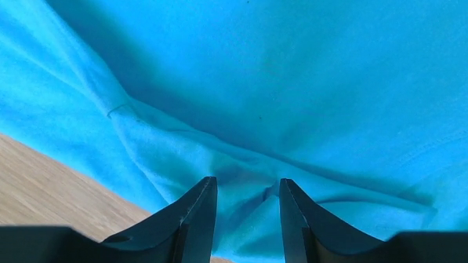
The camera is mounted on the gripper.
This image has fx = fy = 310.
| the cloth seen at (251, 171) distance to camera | 6.3in |
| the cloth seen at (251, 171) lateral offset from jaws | 0.1in right |
